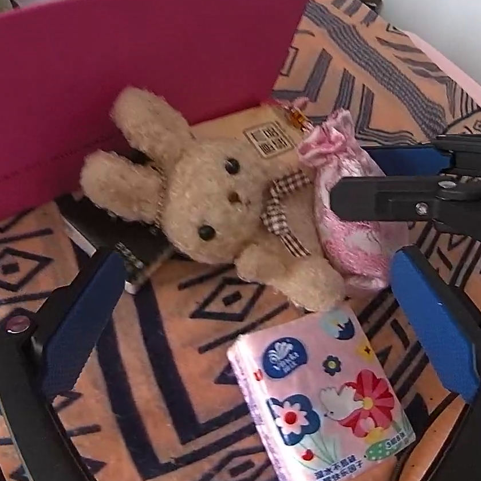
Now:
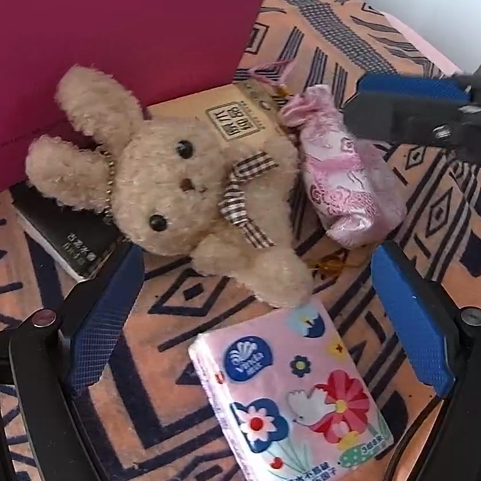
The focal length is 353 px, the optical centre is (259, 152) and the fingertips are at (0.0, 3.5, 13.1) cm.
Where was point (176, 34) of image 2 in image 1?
[218, 59]
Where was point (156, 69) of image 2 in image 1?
[196, 90]
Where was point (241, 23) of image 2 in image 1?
[277, 49]
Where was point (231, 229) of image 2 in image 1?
[271, 240]
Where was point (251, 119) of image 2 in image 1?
[286, 138]
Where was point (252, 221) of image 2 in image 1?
[291, 233]
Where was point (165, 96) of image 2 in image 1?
[206, 116]
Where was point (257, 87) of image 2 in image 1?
[291, 108]
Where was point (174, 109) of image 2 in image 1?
[216, 128]
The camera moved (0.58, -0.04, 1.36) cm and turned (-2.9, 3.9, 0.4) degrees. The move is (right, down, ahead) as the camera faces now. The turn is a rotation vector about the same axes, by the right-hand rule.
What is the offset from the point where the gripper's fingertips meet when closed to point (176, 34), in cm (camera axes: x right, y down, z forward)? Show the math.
Same point in image 1: (218, 59)
Lens distortion: too large to triangulate
Depth by eye ≈ 15.1 cm
Right of the camera ≈ -3.8 cm
Down from the camera ≈ -5.4 cm
From the fingertips = (right, down, depth) - fingertips = (-3.8, -5.4, 15.1) - (0.0, 3.5, 13.1) = (-3.8, -8.9, 2.0) cm
If I closed now, would that point be between the fingertips? no
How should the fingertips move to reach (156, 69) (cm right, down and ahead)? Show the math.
Same point in image 1: (196, 90)
Lens distortion: too large to triangulate
Depth by eye ≈ 16.0 cm
Right of the camera ≈ -4.9 cm
Down from the camera ≈ -4.0 cm
From the fingertips = (right, down, depth) - fingertips = (-4.9, -4.0, 16.0) - (0.0, 3.5, 13.1) = (-4.9, -7.5, 2.9) cm
If I closed now, would that point be between the fingertips? no
